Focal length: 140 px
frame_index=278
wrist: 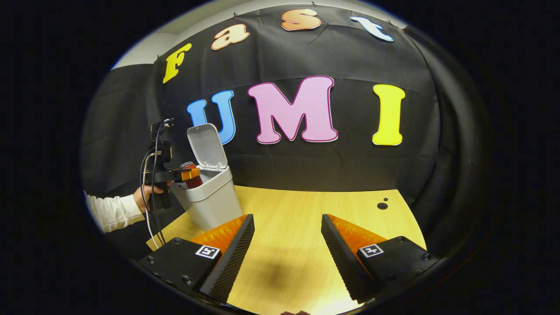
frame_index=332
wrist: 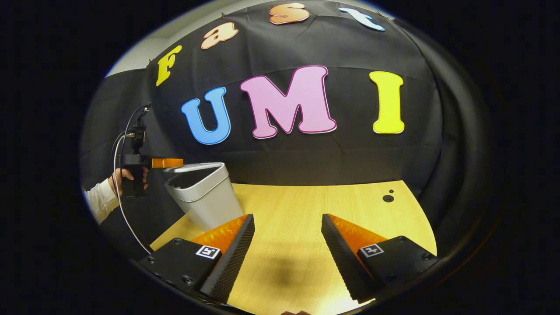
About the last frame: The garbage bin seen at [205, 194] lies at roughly 38 cm from the camera.
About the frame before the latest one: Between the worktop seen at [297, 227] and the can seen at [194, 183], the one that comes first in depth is the can.
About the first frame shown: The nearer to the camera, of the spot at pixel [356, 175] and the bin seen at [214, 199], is the bin seen at [214, 199].
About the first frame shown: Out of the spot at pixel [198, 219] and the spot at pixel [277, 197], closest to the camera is the spot at pixel [198, 219].
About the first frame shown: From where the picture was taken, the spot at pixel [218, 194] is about 44 cm away.
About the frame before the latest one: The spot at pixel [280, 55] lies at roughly 43 cm from the camera.
